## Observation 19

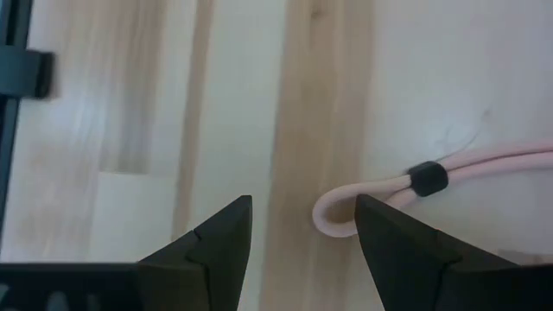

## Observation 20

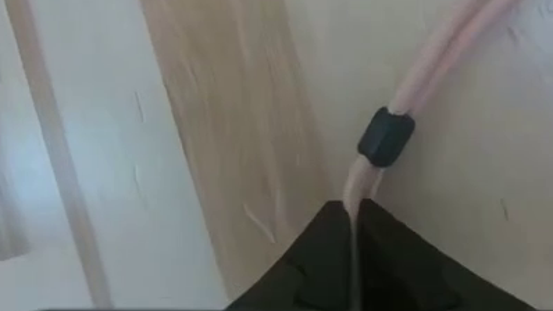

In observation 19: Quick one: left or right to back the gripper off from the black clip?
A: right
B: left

A

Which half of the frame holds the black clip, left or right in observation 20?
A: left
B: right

B

